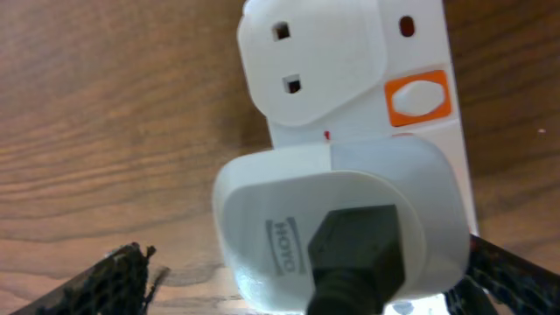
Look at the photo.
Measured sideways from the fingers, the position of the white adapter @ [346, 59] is 0.9 inches to the right.
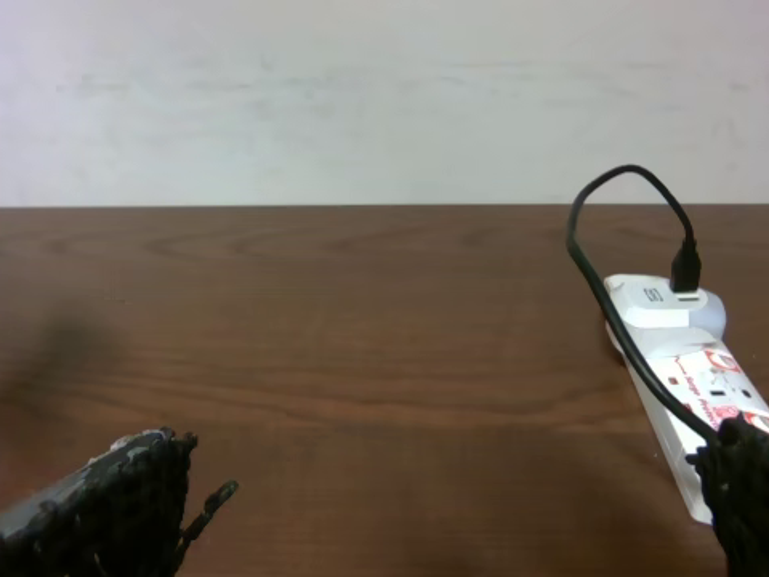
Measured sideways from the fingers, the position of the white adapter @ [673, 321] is 5.9 inches to the right.
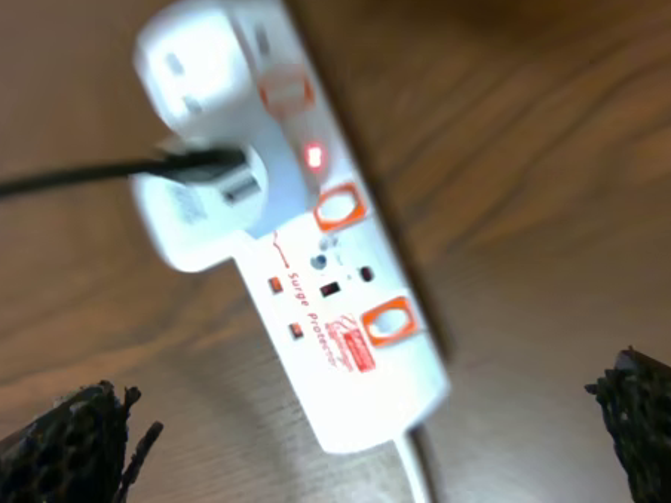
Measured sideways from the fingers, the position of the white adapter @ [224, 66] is 2.1 inches to the left.
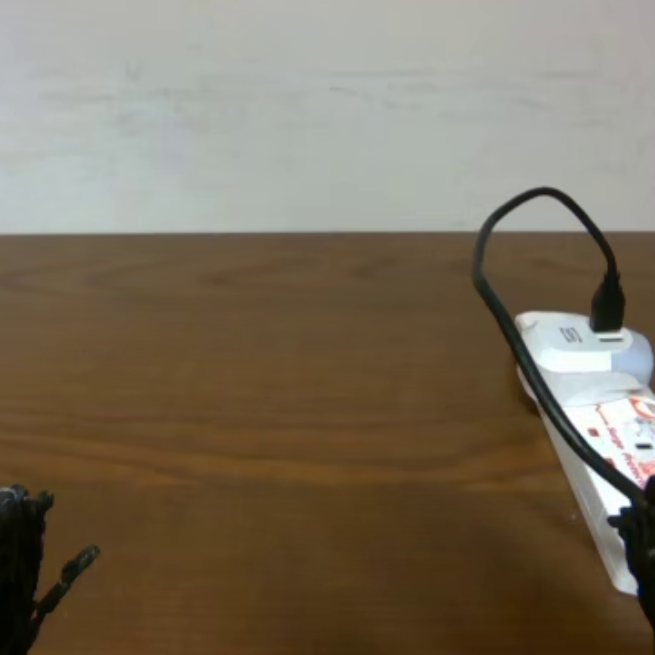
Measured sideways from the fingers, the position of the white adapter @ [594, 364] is 5.9 inches to the right.
